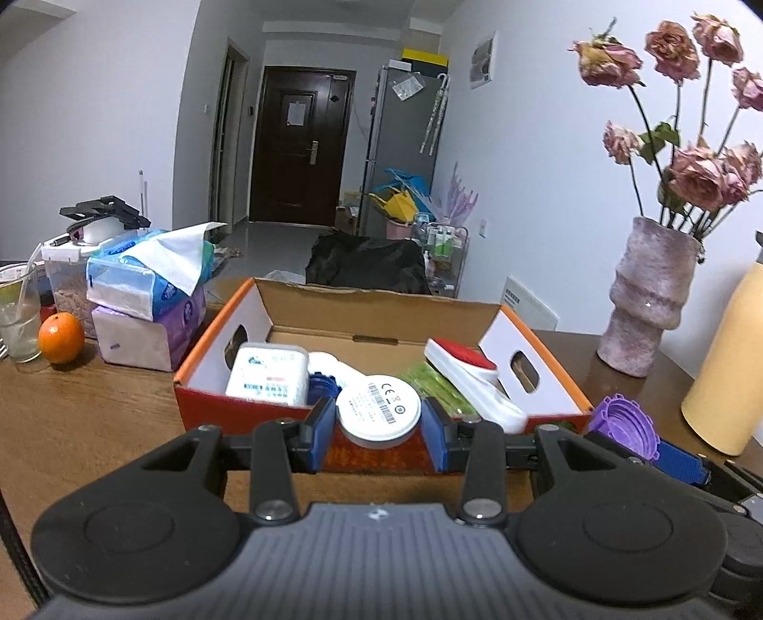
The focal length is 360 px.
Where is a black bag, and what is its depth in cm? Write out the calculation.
Position in the image: (343, 259)
Edge pixels: (311, 257), (424, 266)
Span in the image = sqrt((424 - 311)**2 + (266 - 257)**2) = 113 px
Physical span ~ 47.0 cm
Distance from the camera = focal length * physical span / span in the image = 360 * 47.0 / 113 = 149.7 cm
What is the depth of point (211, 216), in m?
3.19
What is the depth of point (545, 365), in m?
0.33
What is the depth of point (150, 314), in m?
0.29
